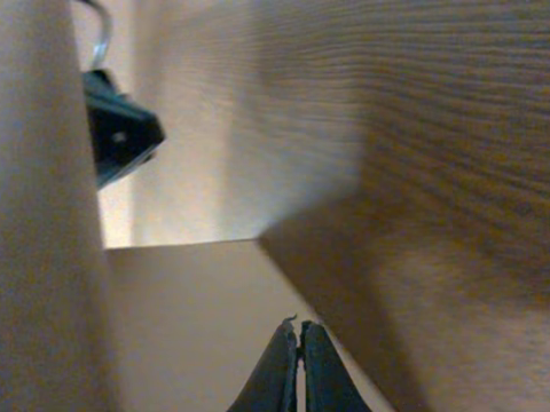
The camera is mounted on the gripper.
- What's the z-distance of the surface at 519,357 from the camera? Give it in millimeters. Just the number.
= 105
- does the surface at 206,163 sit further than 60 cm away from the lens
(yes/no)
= no
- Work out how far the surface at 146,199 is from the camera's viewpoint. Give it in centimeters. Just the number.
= 70.2
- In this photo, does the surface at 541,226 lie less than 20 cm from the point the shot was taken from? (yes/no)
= yes
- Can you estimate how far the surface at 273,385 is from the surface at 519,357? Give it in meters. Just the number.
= 0.085
